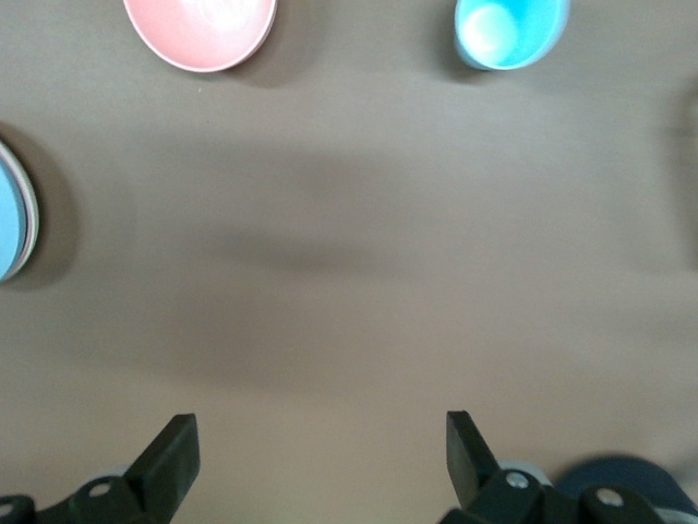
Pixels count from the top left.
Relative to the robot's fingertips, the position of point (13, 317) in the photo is higher.
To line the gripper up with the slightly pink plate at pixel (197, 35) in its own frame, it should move 13.5 centimetres to the left and 25.0 centimetres up.
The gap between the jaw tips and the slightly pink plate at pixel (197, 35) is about 39.3 centimetres.
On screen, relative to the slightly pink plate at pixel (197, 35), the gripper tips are lower.
